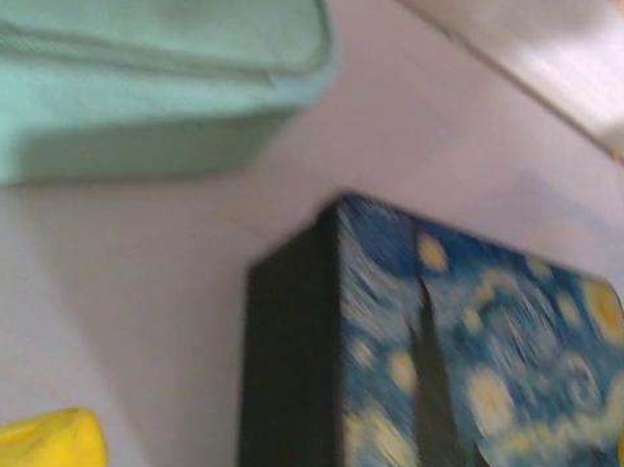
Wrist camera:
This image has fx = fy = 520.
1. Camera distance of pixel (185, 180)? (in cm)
~28.9 cm.
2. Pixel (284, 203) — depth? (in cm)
~32.1 cm.
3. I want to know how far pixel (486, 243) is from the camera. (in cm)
~27.4 cm.
